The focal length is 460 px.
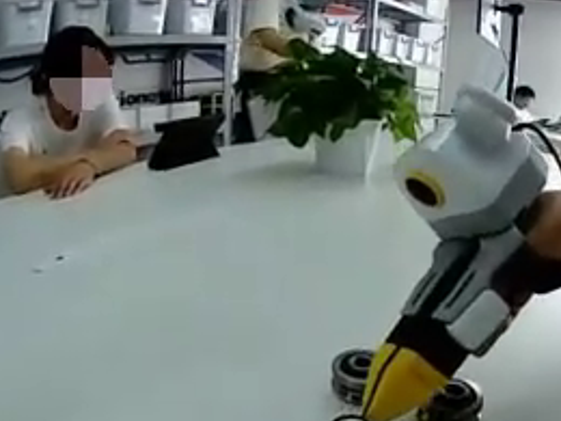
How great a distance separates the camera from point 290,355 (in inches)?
13.20

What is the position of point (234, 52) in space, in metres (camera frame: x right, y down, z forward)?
(-0.303, -0.925, 2.566)

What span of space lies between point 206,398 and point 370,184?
0.688 m

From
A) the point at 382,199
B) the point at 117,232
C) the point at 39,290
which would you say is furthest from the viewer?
the point at 382,199

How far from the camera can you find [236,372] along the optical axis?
0.316 m

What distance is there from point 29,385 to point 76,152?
3.614 feet

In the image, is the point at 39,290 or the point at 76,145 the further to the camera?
the point at 76,145

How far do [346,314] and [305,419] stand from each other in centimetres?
14.6

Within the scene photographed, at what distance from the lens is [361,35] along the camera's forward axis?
12.279 ft

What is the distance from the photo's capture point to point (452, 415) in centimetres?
23.6

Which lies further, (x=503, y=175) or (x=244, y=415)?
(x=244, y=415)

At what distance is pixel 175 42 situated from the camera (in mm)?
2379

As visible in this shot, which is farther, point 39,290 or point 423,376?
point 39,290

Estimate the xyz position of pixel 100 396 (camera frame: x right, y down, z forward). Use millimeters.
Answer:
(-136, 123, 291)

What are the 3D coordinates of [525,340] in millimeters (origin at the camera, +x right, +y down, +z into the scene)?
(209, 107, 339)

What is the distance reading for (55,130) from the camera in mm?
1239

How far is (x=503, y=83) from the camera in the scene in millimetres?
2055

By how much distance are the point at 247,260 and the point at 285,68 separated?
598 mm

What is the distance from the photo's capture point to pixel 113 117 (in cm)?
132.8

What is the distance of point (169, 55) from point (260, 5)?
153.1cm

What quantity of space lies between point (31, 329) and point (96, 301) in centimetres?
7.6

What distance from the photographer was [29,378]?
31.0cm

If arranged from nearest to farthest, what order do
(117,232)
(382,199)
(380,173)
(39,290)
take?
(39,290), (117,232), (382,199), (380,173)
